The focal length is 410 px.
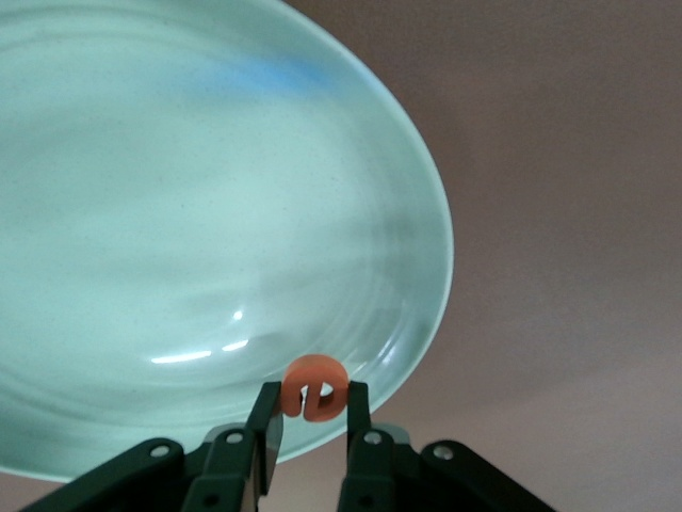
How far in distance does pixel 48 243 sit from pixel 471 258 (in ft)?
0.505

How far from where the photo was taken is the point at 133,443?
0.599 ft

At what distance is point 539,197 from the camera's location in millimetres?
160

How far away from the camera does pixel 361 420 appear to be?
0.423ft

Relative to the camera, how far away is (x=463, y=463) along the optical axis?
10.4 centimetres

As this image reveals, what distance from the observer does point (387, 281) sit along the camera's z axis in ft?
0.510

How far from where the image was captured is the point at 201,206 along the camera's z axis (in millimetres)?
134

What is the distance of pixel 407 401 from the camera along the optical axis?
0.223m

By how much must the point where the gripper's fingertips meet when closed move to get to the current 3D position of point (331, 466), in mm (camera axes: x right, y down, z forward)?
(4, 68, 86)

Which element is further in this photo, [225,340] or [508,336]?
[508,336]

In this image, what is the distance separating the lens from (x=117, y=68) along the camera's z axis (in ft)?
0.350

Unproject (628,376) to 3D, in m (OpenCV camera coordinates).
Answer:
(0.172, 0.071, 0.246)

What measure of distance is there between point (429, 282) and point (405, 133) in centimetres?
5.6

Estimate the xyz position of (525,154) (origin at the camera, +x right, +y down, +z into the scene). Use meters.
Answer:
(0.066, -0.037, 0.148)

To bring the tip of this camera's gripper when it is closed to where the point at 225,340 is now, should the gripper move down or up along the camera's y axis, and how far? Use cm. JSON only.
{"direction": "up", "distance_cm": 2.6}

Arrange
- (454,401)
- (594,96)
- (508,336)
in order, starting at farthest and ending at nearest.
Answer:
(454,401) → (508,336) → (594,96)

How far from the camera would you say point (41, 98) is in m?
0.108

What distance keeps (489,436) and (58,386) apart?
0.238 metres

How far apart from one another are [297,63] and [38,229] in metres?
0.097

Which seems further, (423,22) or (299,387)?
(299,387)

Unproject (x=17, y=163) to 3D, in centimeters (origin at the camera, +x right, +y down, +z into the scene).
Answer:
(-9.3, -2.7, 11.6)

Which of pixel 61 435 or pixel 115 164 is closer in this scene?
pixel 115 164

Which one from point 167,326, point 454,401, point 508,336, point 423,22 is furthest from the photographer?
point 454,401

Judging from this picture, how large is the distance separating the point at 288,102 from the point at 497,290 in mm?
124

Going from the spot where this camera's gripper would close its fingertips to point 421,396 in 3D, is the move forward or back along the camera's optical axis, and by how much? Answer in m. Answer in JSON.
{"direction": "forward", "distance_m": 0.059}

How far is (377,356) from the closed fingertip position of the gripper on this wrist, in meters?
0.032
